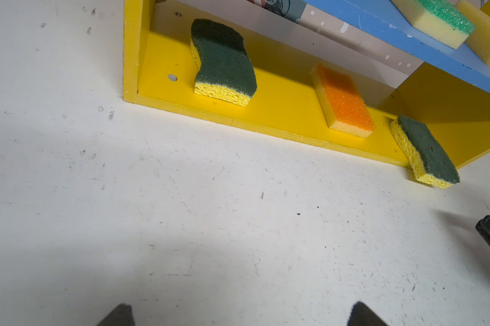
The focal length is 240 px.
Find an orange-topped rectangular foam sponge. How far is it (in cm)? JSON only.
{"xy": [344, 109], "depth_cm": 33.5}
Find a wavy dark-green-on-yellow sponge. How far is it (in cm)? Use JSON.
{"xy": [225, 78], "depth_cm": 25.7}
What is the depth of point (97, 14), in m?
0.286
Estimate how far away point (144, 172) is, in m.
0.206
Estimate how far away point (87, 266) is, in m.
0.157
